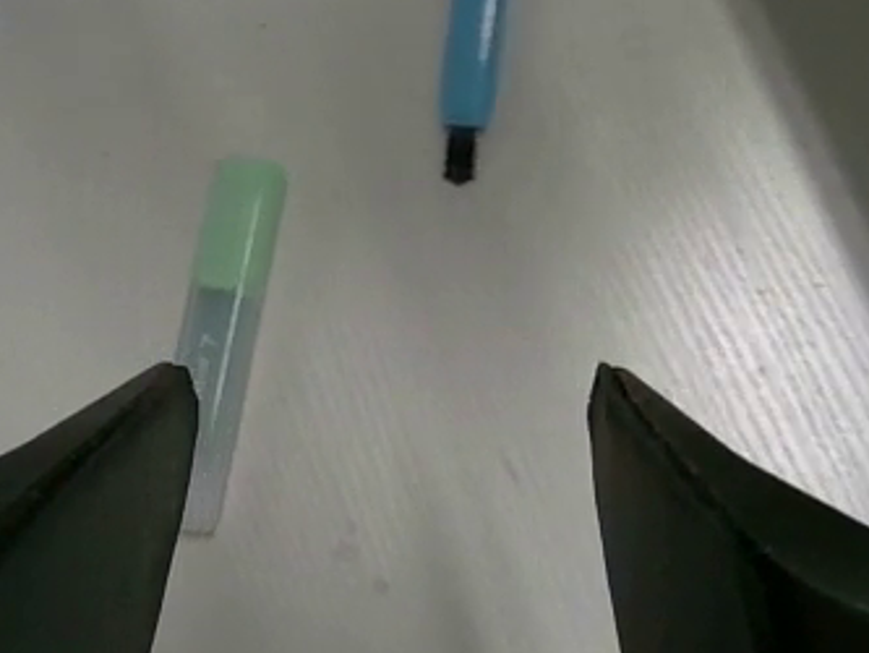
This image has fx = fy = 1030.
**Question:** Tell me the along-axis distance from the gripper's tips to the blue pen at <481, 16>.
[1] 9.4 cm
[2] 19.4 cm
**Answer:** 2

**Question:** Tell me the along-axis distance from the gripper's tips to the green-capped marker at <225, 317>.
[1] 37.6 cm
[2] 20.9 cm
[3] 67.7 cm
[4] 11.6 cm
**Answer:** 4

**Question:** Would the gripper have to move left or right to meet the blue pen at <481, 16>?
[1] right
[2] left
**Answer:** 1

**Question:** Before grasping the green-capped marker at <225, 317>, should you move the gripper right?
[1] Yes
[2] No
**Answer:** 2

